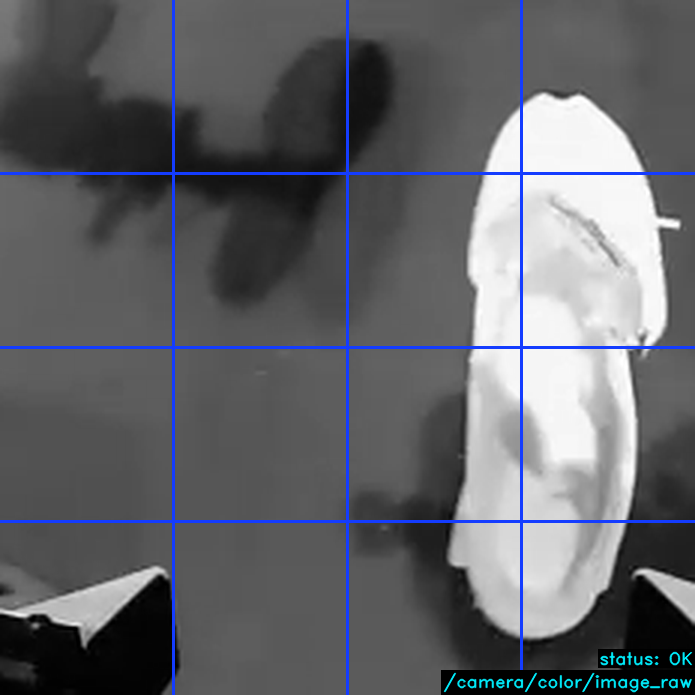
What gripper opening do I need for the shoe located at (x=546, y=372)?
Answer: About 0.069 m, judging by the image.
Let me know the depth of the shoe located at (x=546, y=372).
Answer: 0.264 m, roughly.
